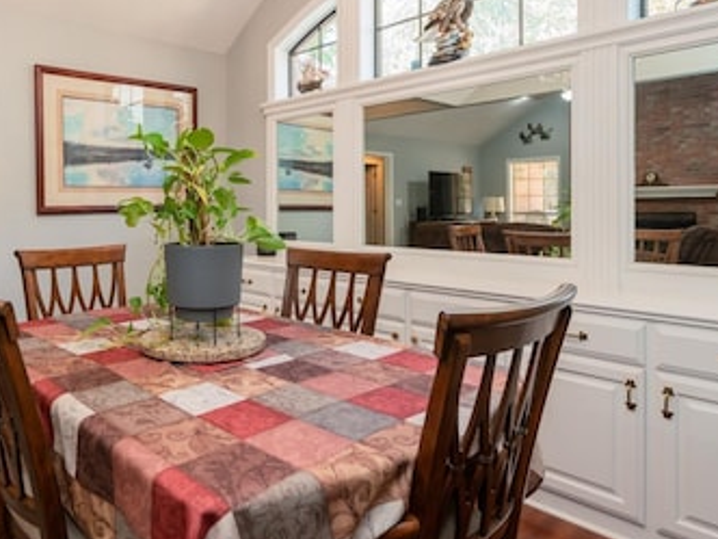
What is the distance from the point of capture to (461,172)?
2.88 m

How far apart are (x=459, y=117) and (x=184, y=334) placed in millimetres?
1906

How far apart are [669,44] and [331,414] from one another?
2.05 meters

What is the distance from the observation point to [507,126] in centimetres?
274

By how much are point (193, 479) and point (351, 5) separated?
303cm

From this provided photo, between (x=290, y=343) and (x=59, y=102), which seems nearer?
(x=290, y=343)

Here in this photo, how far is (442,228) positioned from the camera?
119 inches

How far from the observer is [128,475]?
915 millimetres

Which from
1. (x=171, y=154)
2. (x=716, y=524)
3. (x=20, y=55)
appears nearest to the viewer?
(x=171, y=154)

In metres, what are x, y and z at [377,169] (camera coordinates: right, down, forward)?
(0.07, -0.61, 3.24)

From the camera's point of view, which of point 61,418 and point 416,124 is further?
point 416,124

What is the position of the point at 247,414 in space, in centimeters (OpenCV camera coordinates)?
(-25, 30, 114)

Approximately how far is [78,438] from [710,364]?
1981 mm

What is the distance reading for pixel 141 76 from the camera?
132 inches

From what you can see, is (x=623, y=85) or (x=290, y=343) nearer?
(x=290, y=343)

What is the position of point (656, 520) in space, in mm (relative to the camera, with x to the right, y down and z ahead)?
(959, 837, 2261)

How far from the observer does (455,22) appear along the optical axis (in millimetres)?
2835

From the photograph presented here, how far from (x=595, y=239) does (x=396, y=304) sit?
34.9 inches

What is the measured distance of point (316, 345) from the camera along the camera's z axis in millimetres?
1719

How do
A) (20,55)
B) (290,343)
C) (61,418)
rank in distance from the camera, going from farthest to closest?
1. (20,55)
2. (290,343)
3. (61,418)

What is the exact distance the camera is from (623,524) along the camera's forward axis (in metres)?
2.34

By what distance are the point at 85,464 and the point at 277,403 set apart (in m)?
0.42

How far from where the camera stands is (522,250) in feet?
9.15
